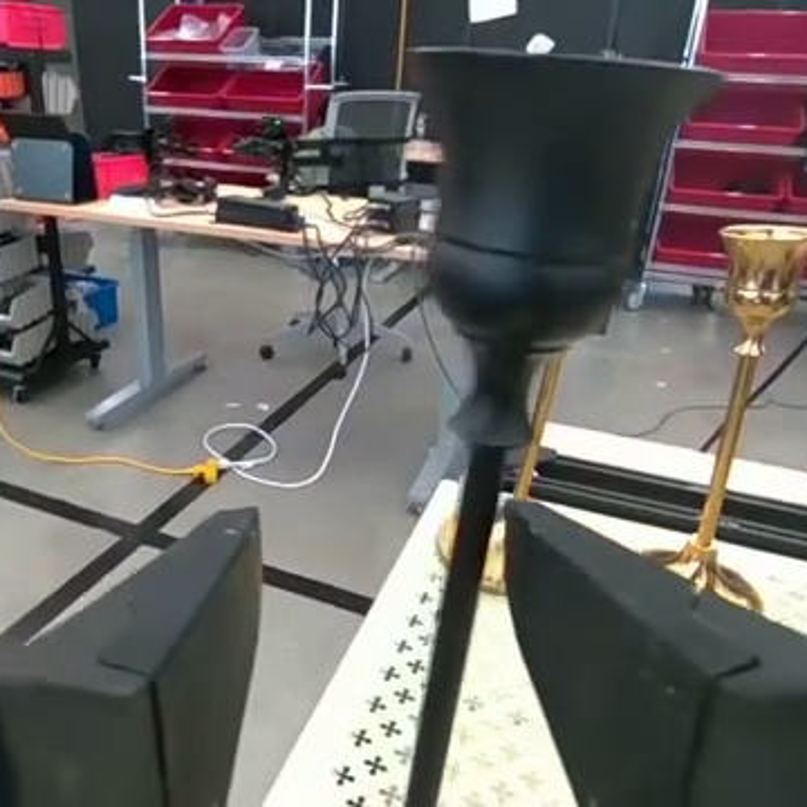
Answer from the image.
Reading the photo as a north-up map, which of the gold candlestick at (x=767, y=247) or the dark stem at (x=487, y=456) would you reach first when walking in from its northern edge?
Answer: The gold candlestick.
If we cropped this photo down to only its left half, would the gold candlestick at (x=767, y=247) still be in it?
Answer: No.
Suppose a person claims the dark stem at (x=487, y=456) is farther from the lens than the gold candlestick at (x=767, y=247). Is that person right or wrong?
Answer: Wrong.
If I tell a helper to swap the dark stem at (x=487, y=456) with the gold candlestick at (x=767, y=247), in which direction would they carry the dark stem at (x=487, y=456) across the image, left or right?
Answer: Right.
